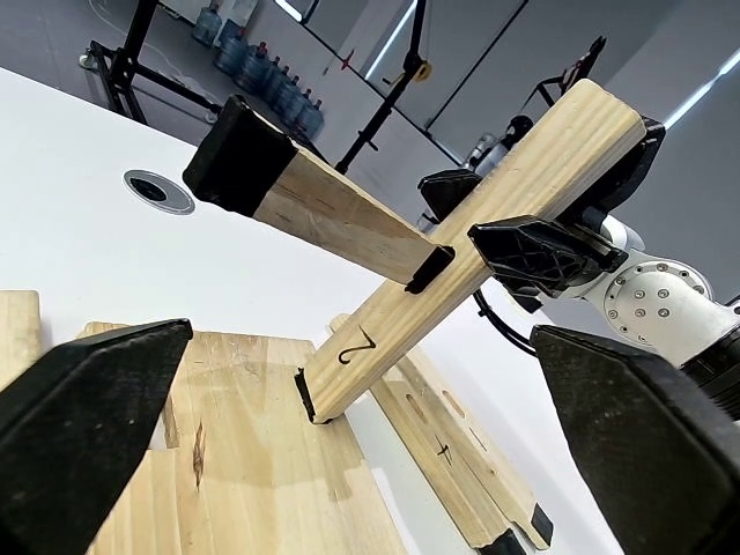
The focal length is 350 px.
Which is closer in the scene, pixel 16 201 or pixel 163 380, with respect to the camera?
pixel 163 380

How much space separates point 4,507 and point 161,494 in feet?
0.360

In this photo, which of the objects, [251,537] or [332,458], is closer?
[251,537]

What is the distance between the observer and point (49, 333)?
0.569ft

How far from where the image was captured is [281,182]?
12.5cm

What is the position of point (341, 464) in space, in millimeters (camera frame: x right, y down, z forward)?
(-16, 91, 198)

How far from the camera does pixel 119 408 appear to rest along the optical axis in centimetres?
6.9

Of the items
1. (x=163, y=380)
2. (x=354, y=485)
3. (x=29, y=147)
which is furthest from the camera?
(x=29, y=147)

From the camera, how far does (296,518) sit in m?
0.161

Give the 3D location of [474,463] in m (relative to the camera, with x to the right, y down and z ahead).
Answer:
(0.086, 0.131, 0.288)

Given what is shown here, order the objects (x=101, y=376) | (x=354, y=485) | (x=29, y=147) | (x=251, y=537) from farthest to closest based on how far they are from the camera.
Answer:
(x=29, y=147), (x=354, y=485), (x=251, y=537), (x=101, y=376)

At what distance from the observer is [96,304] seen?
20.0 centimetres

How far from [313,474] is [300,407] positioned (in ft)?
0.127

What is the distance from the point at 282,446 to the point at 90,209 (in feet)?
0.710

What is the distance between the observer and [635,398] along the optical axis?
6.1 centimetres

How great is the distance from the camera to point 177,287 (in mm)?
249

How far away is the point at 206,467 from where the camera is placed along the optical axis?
0.151m

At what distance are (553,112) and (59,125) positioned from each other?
1.216 feet

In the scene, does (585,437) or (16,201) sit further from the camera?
(16,201)

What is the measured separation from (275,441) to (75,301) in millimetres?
135

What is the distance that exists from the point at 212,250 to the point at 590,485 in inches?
12.04

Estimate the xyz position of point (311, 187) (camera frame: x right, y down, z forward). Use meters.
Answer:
(-0.022, -0.043, 0.132)

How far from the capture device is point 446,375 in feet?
1.398
